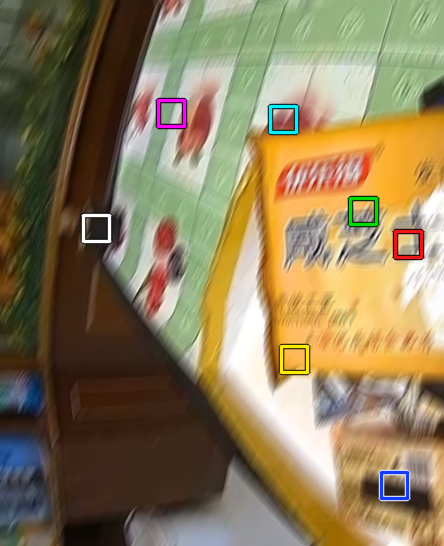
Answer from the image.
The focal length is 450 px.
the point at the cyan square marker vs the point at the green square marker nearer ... The point at the green square marker
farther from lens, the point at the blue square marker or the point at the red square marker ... The point at the blue square marker
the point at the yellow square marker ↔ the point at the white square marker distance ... 57 cm
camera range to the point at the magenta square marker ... 55 cm
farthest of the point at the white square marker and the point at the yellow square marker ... The point at the white square marker
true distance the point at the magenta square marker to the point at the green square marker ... 49 cm
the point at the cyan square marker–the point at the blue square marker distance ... 28 cm
